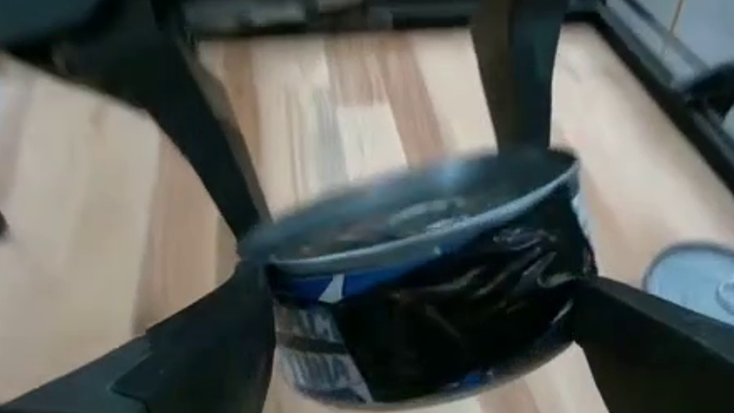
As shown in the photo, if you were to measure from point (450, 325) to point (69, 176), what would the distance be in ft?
1.139

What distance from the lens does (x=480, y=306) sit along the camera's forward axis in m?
0.099

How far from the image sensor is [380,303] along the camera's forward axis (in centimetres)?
9.9

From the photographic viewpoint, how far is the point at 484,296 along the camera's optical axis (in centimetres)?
9.9

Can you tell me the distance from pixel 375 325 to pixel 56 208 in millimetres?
320

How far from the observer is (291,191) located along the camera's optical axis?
36.5 cm

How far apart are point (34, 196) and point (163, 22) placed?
27.7cm

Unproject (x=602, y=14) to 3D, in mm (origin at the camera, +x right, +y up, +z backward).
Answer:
(232, 189, -524)

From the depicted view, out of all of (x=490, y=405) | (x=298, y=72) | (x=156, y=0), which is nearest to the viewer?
(x=156, y=0)

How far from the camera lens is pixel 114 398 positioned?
0.058 metres

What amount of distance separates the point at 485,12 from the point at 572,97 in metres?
0.321

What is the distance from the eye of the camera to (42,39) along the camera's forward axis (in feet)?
0.424

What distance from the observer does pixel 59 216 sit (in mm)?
344

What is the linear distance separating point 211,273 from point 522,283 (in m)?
0.251

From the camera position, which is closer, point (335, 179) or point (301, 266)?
point (301, 266)

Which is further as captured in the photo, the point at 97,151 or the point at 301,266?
the point at 97,151

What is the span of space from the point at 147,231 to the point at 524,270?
29.0cm

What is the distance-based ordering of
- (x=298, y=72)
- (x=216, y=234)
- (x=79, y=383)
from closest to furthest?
1. (x=79, y=383)
2. (x=216, y=234)
3. (x=298, y=72)

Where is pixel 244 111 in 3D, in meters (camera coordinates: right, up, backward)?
(-0.094, 0.074, -0.423)

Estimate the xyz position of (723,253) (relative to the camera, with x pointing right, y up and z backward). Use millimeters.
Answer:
(210, -28, -314)

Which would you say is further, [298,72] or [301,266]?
[298,72]

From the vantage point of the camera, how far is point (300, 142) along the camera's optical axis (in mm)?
399

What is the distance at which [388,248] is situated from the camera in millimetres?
99
